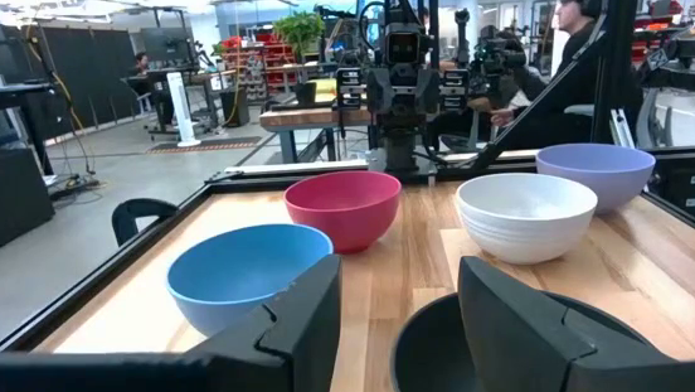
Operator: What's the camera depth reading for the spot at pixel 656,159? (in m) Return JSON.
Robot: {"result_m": 0.699}
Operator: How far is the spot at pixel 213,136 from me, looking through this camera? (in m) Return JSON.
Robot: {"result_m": 5.459}
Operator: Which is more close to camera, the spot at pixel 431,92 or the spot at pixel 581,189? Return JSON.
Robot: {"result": "spot at pixel 581,189"}
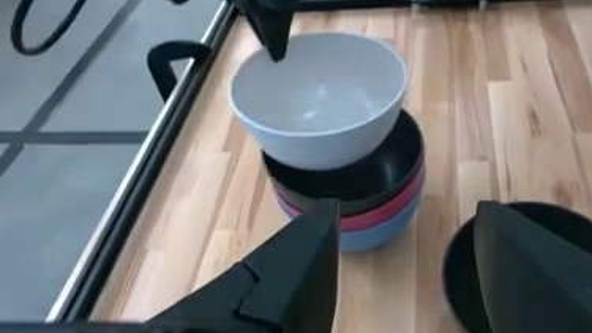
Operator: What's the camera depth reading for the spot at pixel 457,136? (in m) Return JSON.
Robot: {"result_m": 0.604}
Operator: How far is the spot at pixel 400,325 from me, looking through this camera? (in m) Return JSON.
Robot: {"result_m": 0.463}
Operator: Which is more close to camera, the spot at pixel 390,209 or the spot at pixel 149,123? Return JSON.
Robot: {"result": "spot at pixel 390,209"}
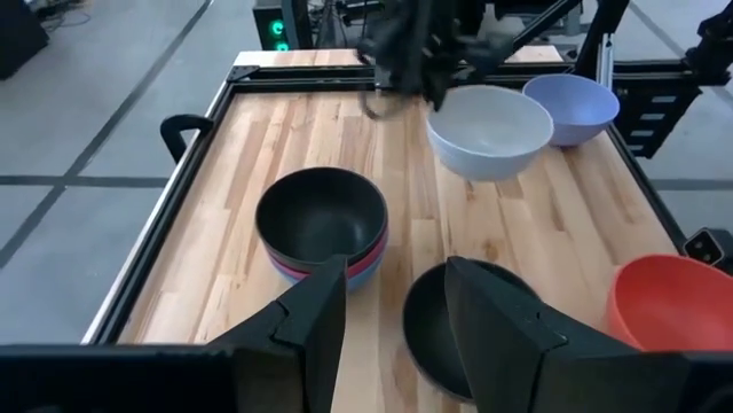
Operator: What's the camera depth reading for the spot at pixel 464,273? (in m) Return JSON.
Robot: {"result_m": 0.092}
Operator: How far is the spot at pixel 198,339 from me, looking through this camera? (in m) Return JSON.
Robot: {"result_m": 0.448}
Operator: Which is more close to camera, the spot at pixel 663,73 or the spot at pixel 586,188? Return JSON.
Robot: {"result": "spot at pixel 586,188"}
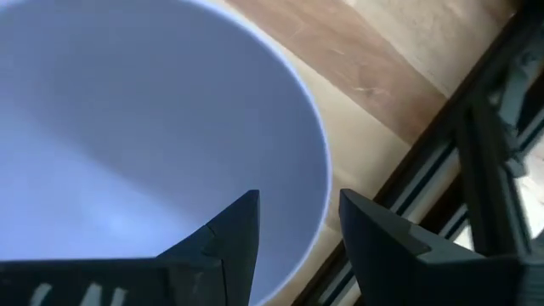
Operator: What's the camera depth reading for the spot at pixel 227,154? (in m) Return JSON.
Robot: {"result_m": 0.179}
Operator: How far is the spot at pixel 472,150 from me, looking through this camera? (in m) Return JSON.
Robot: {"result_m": 0.170}
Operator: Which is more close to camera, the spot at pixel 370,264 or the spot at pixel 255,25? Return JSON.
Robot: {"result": "spot at pixel 370,264"}
